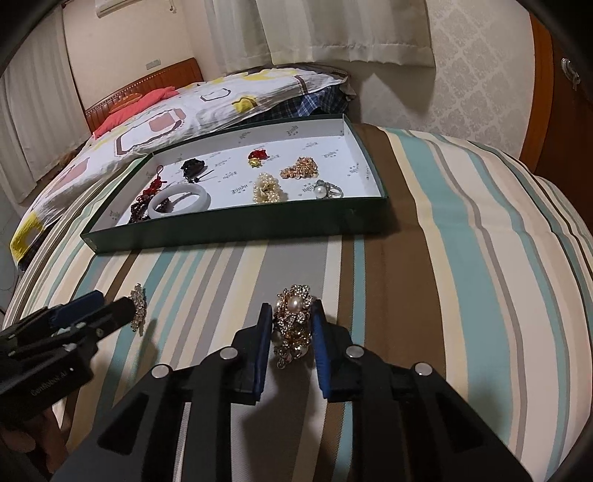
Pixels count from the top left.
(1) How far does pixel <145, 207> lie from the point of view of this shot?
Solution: 0.247 m
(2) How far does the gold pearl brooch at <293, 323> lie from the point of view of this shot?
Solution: 0.112 m
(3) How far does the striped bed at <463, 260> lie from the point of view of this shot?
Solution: 0.137 m
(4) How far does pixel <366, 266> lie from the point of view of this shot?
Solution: 0.150 m
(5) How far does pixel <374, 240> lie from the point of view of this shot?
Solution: 0.163 m
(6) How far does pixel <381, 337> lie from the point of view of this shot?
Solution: 0.116 m
